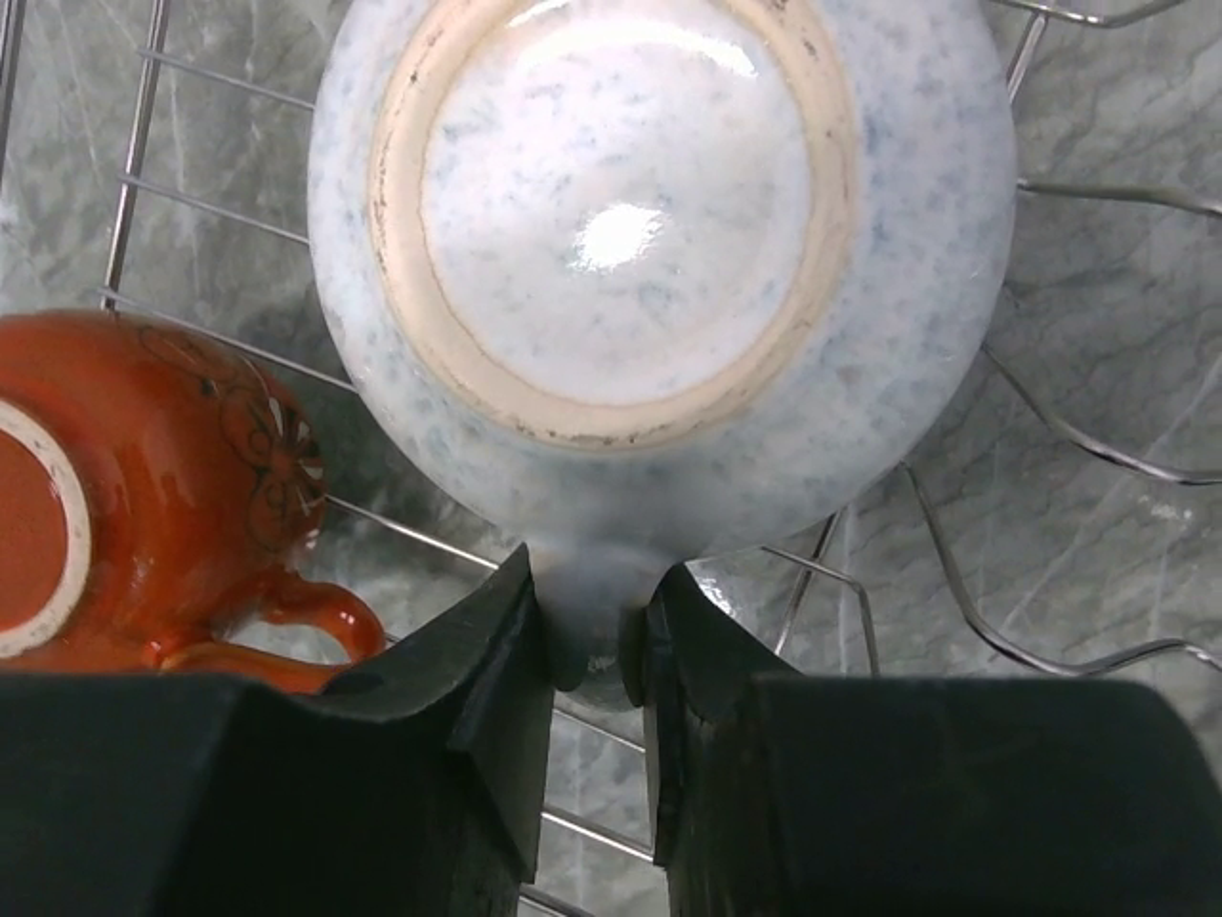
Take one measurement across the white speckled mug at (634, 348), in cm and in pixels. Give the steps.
Actual size ≈ 8.9 cm
Endpoints: (340, 348), (976, 348)
Size in the image = 976 - 340 = 636 px
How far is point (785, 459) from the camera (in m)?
0.100
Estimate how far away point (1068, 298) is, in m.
0.177
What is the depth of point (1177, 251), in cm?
17.1
